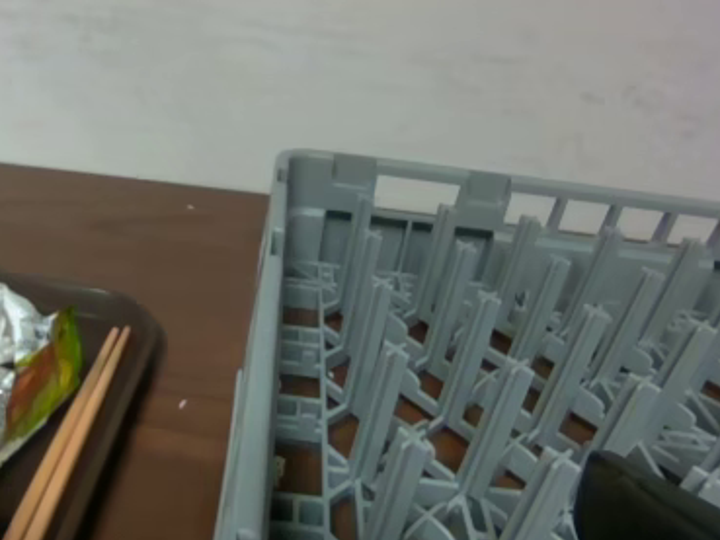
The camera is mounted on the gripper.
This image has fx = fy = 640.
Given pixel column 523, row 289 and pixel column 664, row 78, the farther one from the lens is pixel column 664, row 78.
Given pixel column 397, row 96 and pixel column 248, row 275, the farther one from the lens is pixel column 397, row 96.
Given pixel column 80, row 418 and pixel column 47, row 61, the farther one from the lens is pixel column 47, row 61.
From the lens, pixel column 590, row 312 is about thirty-three centimetres away.
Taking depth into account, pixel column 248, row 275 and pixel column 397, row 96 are twenty-two centimetres apart.
